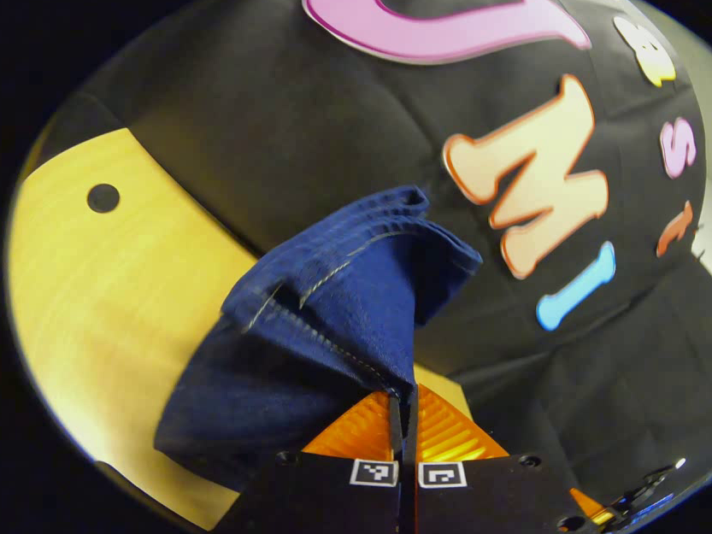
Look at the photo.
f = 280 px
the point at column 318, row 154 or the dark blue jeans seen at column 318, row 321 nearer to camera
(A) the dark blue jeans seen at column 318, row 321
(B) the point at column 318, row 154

A

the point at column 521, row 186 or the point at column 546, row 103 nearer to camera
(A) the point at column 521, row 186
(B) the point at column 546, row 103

B

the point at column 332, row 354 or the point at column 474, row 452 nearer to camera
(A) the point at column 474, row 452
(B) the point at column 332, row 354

A

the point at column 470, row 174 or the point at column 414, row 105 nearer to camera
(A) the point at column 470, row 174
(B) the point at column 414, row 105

B

